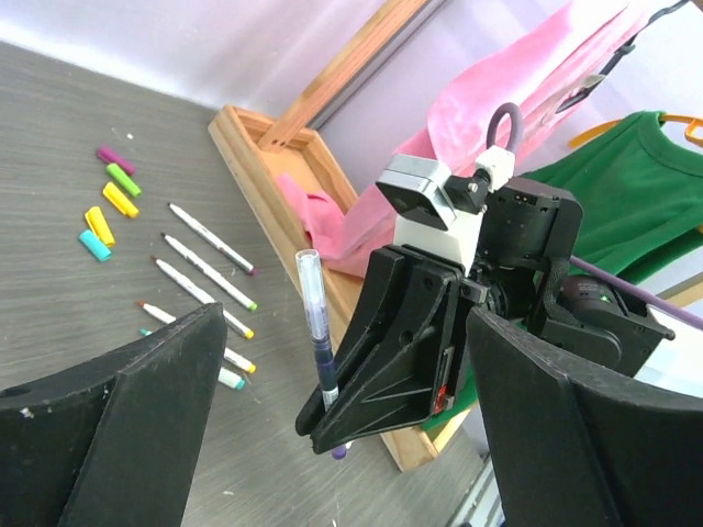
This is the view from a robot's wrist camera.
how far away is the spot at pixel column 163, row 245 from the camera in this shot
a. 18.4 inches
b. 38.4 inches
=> a
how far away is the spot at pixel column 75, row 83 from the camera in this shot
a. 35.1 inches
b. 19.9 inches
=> b
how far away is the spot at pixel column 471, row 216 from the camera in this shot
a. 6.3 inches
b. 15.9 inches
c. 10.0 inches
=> c
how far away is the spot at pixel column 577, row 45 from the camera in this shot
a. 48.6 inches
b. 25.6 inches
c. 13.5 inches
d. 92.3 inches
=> c
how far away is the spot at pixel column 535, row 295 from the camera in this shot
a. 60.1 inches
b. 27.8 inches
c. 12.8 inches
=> c
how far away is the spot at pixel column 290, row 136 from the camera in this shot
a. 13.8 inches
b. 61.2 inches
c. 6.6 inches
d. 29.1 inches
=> d
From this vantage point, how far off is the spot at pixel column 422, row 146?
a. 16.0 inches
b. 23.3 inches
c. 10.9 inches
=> a
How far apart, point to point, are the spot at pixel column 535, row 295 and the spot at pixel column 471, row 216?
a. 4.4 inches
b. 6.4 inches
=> a
